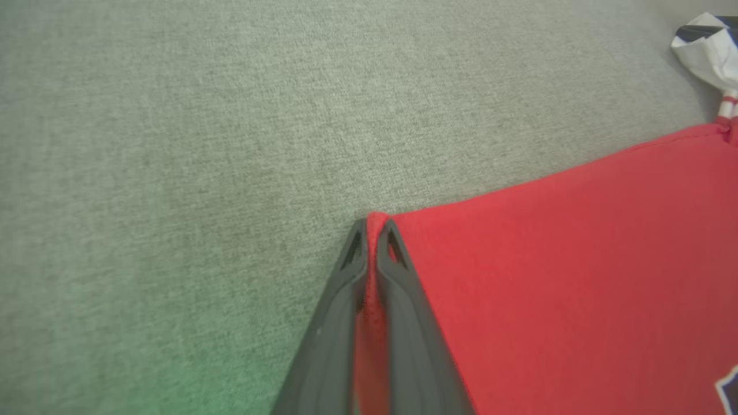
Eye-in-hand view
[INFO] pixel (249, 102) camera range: 4 inches
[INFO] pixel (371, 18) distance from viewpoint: 5 inches
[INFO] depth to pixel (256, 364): 3 inches
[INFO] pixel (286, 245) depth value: 4 inches
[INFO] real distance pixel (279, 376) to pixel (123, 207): 3 inches
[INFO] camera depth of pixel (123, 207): 3 inches
